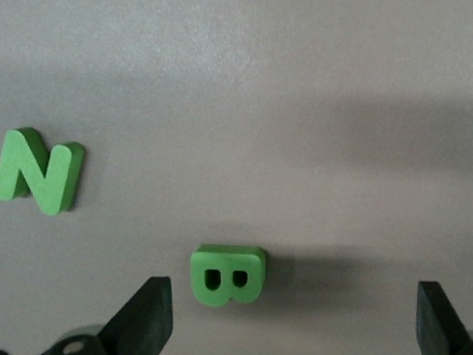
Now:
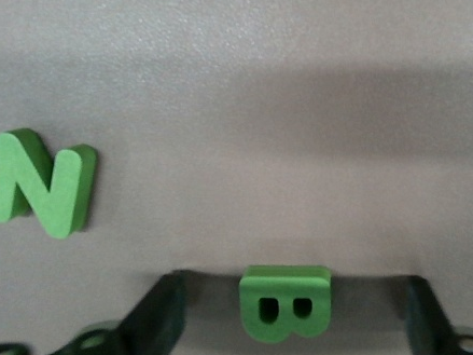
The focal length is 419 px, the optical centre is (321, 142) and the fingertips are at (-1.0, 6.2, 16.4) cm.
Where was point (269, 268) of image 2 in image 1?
[217, 246]
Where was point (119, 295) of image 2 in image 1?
[96, 264]
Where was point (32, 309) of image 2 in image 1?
[25, 274]
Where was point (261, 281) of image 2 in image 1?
[207, 256]
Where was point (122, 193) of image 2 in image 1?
[102, 182]
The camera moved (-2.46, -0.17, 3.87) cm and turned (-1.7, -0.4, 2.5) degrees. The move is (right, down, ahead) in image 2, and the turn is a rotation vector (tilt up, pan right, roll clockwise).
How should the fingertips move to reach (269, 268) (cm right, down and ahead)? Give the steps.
Match in image 1: (217, 246)
Lens distortion: small
Without the rotation = (217, 246) rotated by (1.7, 0.4, -2.5) degrees = (225, 237)
Parallax in x = 225 - 269 = -44 px
Pixels from centre = 225 - 321 = -96 px
Depth = (focal length × move right - pixels from centre × move ahead) / parallax = (419 × (-2.46) - (-96) × 3.87) / (-44) = (-1030.74 - (-371.52)) / (-44) = -659.22 / (-44) = 15.0 cm
Right of the camera = (x - centre x) × depth / focal length = (269 - 321) × 15.0 / 419 = -1.9 cm
Down from the camera = (y - centre y) × depth / focal length = (268 - 142) × 15.0 / 419 = 4.5 cm
From the fingertips = (right, down, depth) - fingertips = (-1.9, 4.5, 15.0) - (-1.0, 6.2, 16.4) = (-0.9, -1.7, -1.4) cm
Between the fingers? no
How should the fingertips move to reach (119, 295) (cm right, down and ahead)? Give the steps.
Match in image 1: (96, 264)
Lens distortion: small
Without the rotation = (96, 264) rotated by (1.7, 0.4, -2.5) degrees = (107, 260)
Parallax in y = 260 - 295 = -35 px
Pixels from centre = 260 - 142 = 118 px
Depth = (focal length × move down - pixels from centre × move ahead) / parallax = (419 × (-0.17) - 118 × 3.87) / (-35) = (-71.23 - 456.66) / (-35) = -527.89 / (-35) = 15.1 cm
Right of the camera = (x - centre x) × depth / focal length = (119 - 321) × 15.1 / 419 = -7.3 cm
Down from the camera = (y - centre y) × depth / focal length = (295 - 142) × 15.1 / 419 = 5.5 cm
From the fingertips = (right, down, depth) - fingertips = (-7.3, 5.5, 15.1) - (-1.0, 6.2, 16.4) = (-6.3, -0.7, -1.3) cm
Between the fingers? no
